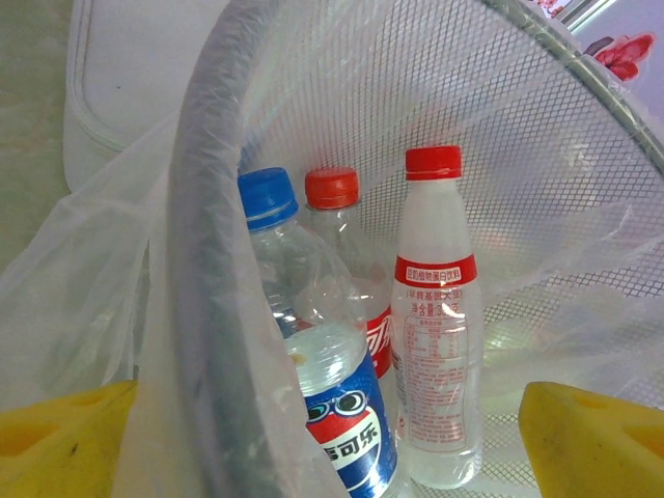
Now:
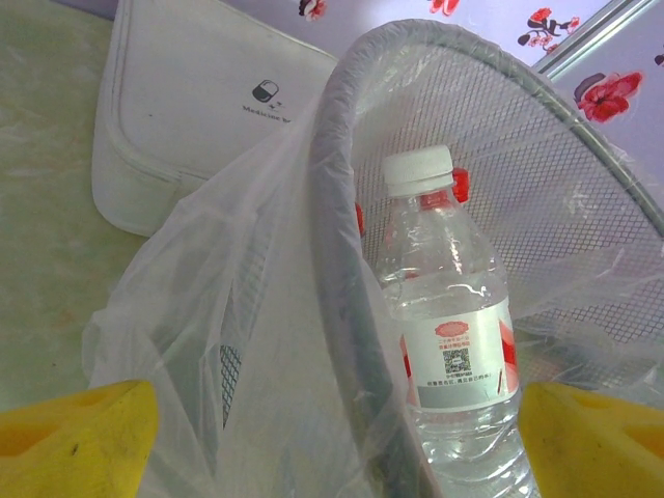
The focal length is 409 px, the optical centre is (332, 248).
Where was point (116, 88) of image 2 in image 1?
[79, 58]
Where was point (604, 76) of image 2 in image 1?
[612, 40]
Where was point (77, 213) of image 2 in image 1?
[48, 195]
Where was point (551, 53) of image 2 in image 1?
[556, 16]
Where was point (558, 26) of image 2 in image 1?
out of view
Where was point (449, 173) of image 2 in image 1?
moved
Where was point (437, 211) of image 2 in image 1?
moved
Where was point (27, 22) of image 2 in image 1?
out of view
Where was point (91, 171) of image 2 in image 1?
[63, 151]
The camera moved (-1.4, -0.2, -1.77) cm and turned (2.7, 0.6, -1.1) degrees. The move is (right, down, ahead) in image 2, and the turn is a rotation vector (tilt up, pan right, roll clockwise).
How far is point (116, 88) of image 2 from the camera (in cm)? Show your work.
Match in image 1: (79, 58)
Lens distortion: small
Without the rotation = (79, 58) rotated by (-2.7, -0.6, 1.1) degrees = (82, 75)
Disparity in x = 82 - 116 = -34 px
Pixels from centre = 82 - 332 = -250 px
Depth = (focal length · move right - pixels from centre · move ahead) / disparity = (409 · (-1.4) - (-250) · (-1.77)) / (-34) = (-572.6 - 442.5) / (-34) = -1015.1 / (-34) = 29.9 cm
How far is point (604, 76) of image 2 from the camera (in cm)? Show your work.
Match in image 1: (612, 40)
Lens distortion: small
Without the rotation = (612, 40) rotated by (-2.7, -0.6, 1.1) degrees = (603, 70)
Disparity in y = 70 - 76 = -6 px, too small to triangulate
Depth ≈ 65.8 cm
